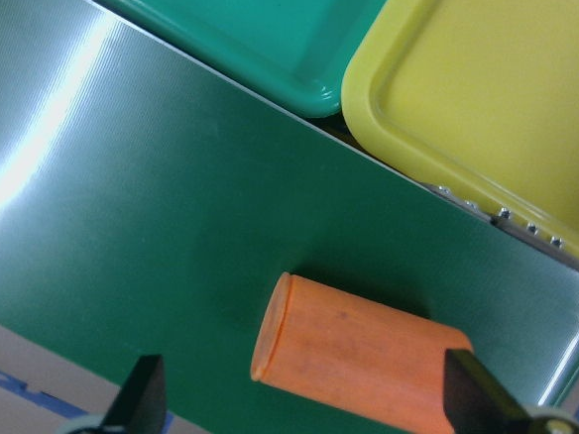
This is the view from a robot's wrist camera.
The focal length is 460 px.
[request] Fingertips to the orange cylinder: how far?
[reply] 2.5 cm
